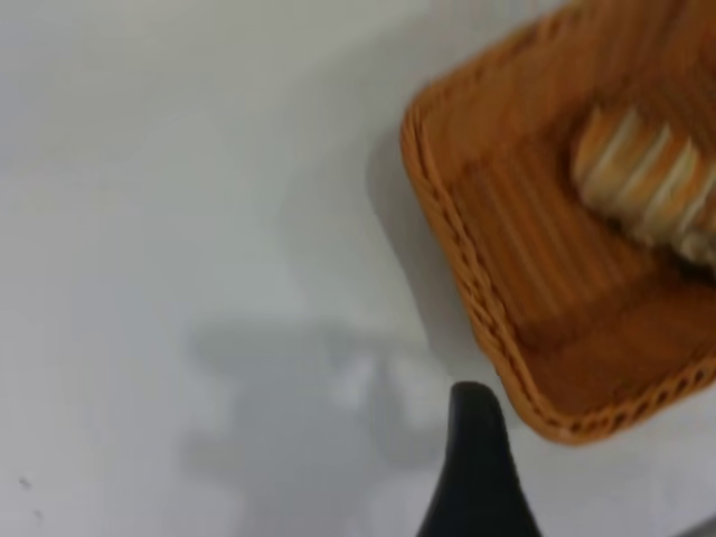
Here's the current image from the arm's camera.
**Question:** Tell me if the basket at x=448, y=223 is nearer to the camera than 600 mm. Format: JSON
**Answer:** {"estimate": true}

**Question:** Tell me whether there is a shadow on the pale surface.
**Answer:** Yes, there is a shadow on the pale surface.

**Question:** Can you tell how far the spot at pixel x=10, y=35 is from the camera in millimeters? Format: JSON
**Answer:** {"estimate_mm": 424}

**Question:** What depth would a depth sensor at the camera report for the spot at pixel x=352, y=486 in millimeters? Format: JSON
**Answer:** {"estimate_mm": 421}

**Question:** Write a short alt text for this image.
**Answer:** Blurry view of a brown woven basket with a striped, bread-like item inside, on a pale surface.

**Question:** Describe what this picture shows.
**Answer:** A brown woven basket holding a bread-like item with pale stripes sits on a whitish surface, with a dark gripper finger at the bottom edge and shadows cast on the surface.

